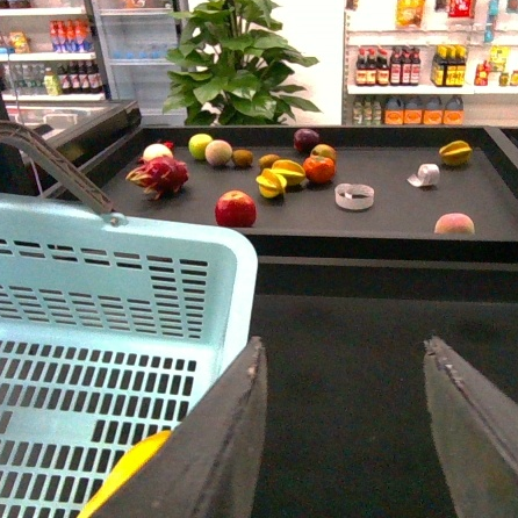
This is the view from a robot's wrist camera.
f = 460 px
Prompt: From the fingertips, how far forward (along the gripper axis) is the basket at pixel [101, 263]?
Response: ~0.280 metres.

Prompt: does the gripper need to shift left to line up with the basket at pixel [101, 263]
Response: Yes.

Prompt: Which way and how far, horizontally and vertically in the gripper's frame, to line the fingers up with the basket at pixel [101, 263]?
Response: 0.188 metres left, 0.156 metres down.

